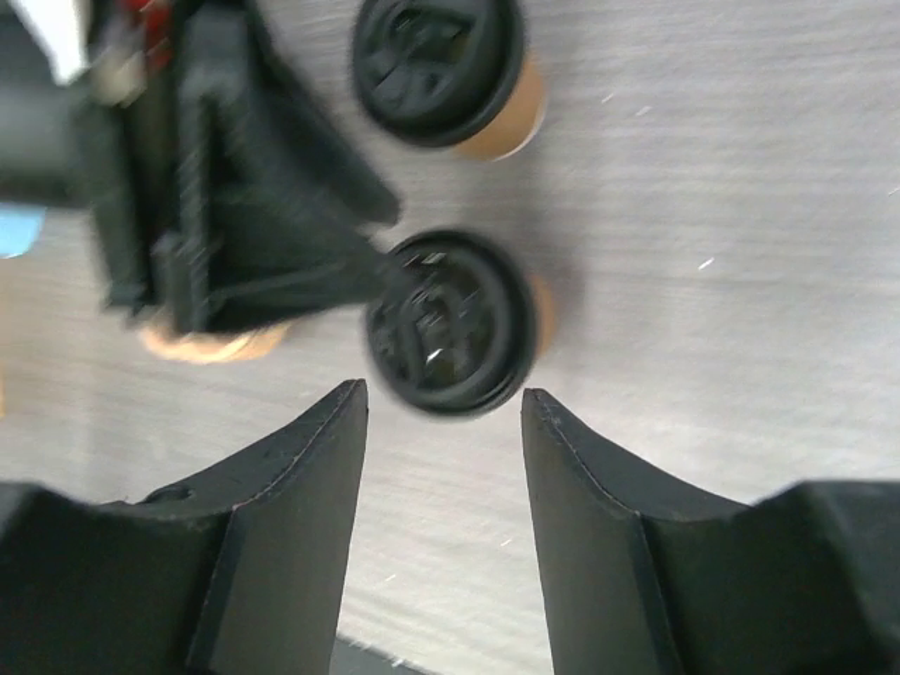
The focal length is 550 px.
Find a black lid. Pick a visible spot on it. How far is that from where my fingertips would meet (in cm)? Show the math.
Where the fingertips would meet: pixel (441, 403), depth ≈ 14.9 cm
Black lid: pixel (429, 56), depth ≈ 24.3 cm
Ahead = object depth - fingertip depth = 24.3 - 14.9 = 9.4 cm
Right of the fingertips ≈ -0.7 cm
Down from the fingertips ≈ -14.2 cm
Distance = sqrt(ahead^2 + right^2 + down^2) = sqrt(9.4^2 + (-0.7)^2 + (-14.2)^2) = 17.0 cm
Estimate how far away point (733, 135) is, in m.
0.284
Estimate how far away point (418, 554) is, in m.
0.373
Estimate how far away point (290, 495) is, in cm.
8.1
